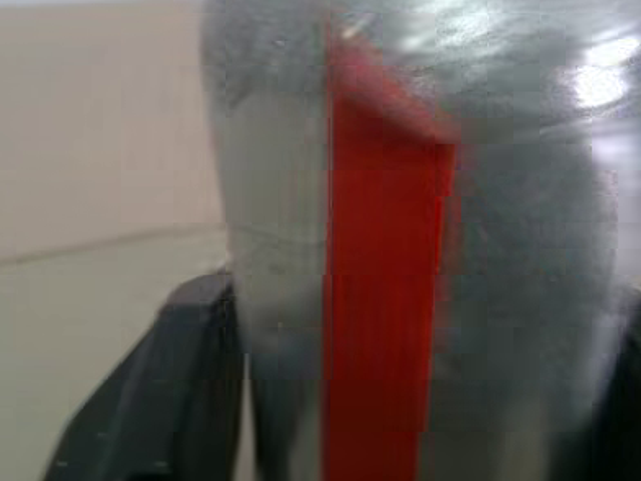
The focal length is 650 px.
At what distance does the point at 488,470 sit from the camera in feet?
0.218

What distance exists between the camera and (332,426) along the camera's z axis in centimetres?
6.5

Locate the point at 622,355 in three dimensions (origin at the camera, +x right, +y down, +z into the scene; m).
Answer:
(0.033, 0.013, 0.069)

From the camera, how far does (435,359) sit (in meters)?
0.061

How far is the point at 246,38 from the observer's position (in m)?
0.062

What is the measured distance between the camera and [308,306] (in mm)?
63

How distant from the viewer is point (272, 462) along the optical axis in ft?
0.250

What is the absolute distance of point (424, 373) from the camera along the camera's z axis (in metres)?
0.062

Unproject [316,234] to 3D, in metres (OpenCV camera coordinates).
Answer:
(0.000, -0.001, 0.060)

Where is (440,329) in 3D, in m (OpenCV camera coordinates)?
(0.011, 0.008, 0.060)

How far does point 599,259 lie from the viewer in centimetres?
6.0

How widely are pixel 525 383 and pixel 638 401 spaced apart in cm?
1.3

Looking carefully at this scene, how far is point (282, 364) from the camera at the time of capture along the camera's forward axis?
6.8 cm

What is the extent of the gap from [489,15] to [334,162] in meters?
0.019
